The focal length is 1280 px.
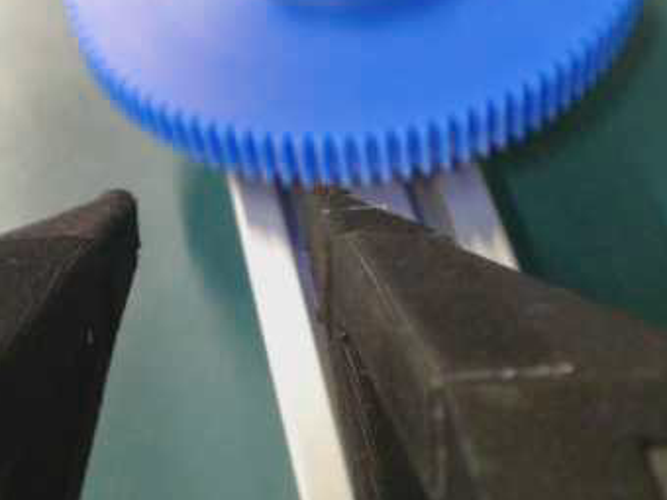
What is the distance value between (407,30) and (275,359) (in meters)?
0.083

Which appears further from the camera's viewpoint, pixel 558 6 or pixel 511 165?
pixel 511 165

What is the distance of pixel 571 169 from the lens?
33.5 centimetres

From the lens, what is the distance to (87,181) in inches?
13.91

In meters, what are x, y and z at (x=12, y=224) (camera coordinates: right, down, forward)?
(-0.089, -0.007, 0.347)

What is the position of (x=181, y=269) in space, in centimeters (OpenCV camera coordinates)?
(-4.0, 0.5, 33.2)

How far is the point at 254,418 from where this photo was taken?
30.5cm

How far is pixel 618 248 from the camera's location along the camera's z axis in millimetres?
320

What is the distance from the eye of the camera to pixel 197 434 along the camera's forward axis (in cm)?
30.4

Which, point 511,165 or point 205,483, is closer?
point 205,483

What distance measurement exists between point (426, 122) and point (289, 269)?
0.053 metres

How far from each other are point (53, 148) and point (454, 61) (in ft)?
0.421

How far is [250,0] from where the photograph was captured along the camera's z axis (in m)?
0.312

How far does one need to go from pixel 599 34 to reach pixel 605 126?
0.051 metres

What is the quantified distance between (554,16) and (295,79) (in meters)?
0.061

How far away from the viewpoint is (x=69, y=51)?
0.384 metres

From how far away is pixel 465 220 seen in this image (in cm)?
30.7

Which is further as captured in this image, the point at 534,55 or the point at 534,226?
the point at 534,226

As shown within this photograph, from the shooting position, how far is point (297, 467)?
0.286 m

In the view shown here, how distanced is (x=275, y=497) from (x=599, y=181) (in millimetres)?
116

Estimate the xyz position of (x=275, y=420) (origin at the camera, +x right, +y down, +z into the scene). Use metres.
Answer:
(-0.014, 0.040, 0.304)
